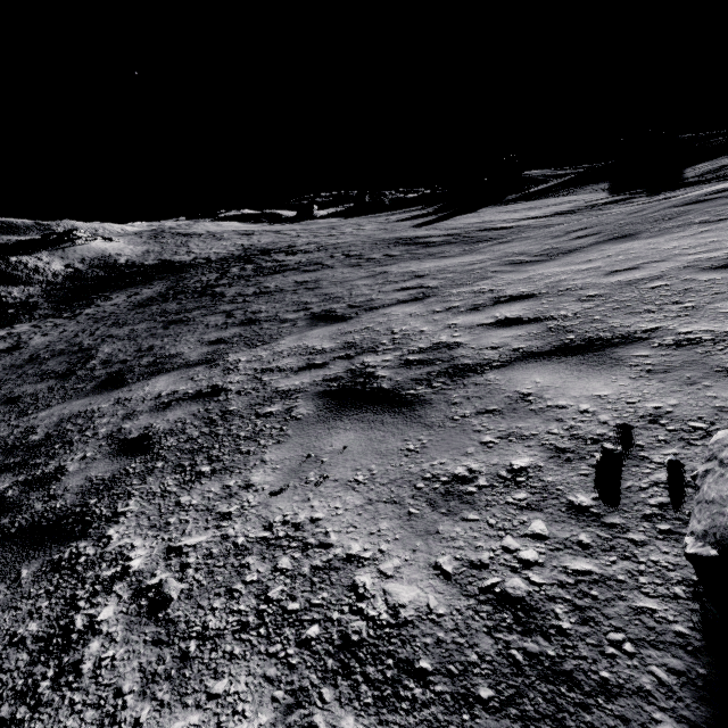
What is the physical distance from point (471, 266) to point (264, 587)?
8.04m

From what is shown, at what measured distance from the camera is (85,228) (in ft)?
201

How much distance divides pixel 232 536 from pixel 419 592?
1115mm

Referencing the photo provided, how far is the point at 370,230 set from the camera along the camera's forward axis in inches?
1112

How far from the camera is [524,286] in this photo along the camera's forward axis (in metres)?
5.42

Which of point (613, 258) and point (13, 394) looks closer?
point (613, 258)

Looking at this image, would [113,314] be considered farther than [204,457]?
Yes

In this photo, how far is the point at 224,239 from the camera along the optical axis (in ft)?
128

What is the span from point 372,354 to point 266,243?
29787 mm

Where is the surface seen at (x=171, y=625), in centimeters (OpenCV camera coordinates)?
(-81, 110, 153)

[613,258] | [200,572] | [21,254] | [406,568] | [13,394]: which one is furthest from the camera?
[21,254]

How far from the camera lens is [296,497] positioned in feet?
6.96

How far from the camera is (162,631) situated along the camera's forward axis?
151 centimetres

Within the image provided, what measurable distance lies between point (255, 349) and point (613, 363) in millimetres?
5352

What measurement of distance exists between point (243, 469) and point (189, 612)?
3.75 ft

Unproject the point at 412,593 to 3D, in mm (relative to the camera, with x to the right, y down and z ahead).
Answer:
(177, 838, 1331)

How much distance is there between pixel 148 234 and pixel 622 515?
181ft

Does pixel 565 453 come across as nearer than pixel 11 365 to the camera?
Yes

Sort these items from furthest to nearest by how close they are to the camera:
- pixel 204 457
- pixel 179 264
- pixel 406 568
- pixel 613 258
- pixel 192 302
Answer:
1. pixel 179 264
2. pixel 192 302
3. pixel 613 258
4. pixel 204 457
5. pixel 406 568

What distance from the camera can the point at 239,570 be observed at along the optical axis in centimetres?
171

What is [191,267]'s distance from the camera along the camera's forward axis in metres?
25.5

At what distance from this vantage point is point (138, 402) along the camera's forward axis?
5.14 m

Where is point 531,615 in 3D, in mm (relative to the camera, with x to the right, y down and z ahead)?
(524, 786, 1136)
